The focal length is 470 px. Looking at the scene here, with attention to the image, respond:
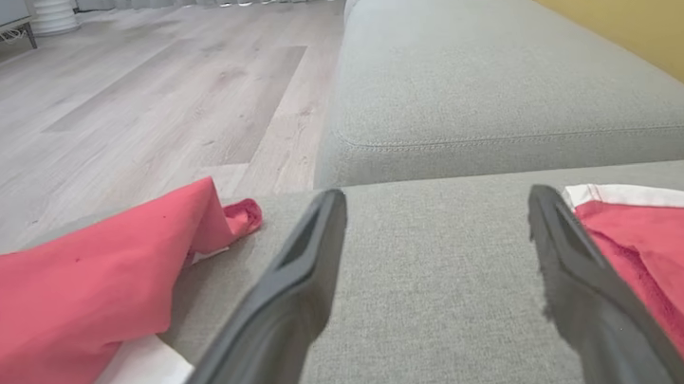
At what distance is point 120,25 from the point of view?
3109mm

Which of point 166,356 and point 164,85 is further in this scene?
point 164,85

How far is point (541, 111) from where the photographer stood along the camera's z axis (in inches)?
21.76

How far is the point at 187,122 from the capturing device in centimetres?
158.9

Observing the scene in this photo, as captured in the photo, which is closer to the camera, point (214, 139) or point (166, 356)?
point (166, 356)

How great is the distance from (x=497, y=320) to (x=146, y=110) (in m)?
1.684

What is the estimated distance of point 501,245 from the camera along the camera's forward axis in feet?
0.989

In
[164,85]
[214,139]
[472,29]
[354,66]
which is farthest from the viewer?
[164,85]

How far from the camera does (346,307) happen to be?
0.276m

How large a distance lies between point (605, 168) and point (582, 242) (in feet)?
1.178

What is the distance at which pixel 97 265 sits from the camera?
26.1cm

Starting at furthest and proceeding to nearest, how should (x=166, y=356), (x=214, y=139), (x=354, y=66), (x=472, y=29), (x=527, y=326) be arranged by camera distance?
(x=214, y=139) > (x=472, y=29) > (x=354, y=66) > (x=166, y=356) > (x=527, y=326)

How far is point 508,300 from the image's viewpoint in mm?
256

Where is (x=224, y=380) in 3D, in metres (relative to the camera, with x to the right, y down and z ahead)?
(-0.015, 0.025, 0.066)

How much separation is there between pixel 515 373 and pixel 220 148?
1271 mm

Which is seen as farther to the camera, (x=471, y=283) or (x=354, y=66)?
(x=354, y=66)

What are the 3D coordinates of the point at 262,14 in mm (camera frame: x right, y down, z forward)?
(-518, -1175, 3147)

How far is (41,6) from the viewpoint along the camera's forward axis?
9.454ft

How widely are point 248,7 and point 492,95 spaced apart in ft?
10.523

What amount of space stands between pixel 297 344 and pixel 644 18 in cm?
95.3

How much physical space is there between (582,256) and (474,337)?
0.581 feet

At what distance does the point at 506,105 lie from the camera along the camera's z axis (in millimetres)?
569

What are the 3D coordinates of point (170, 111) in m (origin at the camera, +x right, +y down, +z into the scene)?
(-0.573, -0.278, 1.697)
